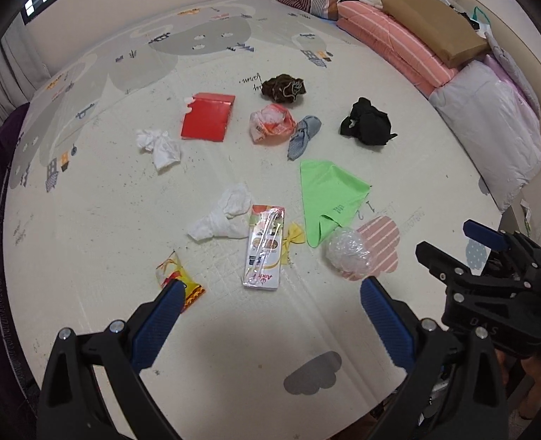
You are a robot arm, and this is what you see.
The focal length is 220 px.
**Let me know the depth of point column 386, row 239.
1. 377 millimetres
2. 194 millimetres**
1. 377 millimetres

**Point column 214, row 214 is how far from the camera?
1. 329 millimetres
2. 210 millimetres
3. 811 millimetres
4. 517 millimetres**
1. 329 millimetres

**Tell me how far into the scene point column 251, row 106 sits, measured from the camera.
1. 439 millimetres
2. 235 millimetres**
1. 439 millimetres

